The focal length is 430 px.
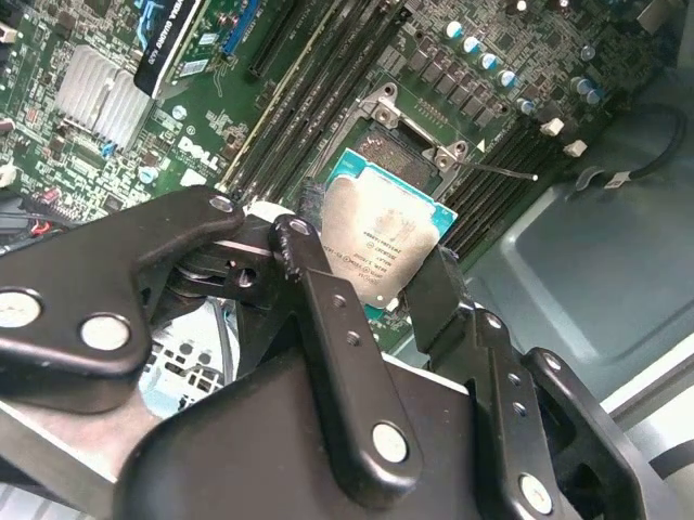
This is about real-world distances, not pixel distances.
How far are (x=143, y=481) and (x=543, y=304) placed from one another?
22.3 cm

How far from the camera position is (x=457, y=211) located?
284 millimetres

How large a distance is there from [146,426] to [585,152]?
28.7 centimetres

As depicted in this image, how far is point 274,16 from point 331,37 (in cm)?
3.2

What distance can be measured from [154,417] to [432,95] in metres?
0.238

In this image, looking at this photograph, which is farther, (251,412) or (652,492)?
(652,492)

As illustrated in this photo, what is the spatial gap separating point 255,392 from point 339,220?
0.084 meters

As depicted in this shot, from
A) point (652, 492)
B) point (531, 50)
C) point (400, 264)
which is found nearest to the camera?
point (652, 492)

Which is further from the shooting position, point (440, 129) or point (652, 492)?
point (440, 129)

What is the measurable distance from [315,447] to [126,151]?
0.843 ft

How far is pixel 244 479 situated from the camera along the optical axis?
5.4 centimetres

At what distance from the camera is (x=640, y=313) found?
180 millimetres

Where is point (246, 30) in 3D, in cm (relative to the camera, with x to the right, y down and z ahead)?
(-5.5, -12.6, 23.6)

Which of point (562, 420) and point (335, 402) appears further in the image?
point (562, 420)

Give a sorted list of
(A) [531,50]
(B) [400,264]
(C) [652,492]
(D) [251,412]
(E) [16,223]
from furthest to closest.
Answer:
(E) [16,223] → (A) [531,50] → (B) [400,264] → (C) [652,492] → (D) [251,412]

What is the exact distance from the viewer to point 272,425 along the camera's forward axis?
0.063 metres

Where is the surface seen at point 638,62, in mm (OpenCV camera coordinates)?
(169, -113, 245)

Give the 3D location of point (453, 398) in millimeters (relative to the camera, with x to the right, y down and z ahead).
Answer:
(22, 29, 88)

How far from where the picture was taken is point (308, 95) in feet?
0.818

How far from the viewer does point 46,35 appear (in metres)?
0.236

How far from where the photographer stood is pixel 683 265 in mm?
174

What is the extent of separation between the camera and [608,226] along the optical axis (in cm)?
22.3

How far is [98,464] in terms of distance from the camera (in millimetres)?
53
